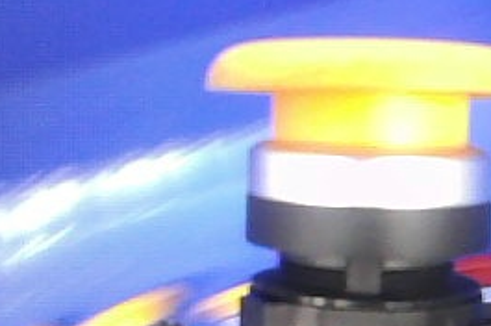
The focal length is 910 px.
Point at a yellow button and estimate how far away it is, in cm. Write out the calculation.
Position in the image: (390, 95)
Endpoints: (372, 39), (372, 149)
Span in pixels = 149 − 39 = 110 px
Real span ≈ 1.2 cm
Depth = focal length × real span / span in pixels = 910 × 1.2 / 110 = 9.9 cm
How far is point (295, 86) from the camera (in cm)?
9.8
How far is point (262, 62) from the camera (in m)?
0.098
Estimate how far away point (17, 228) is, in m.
0.359
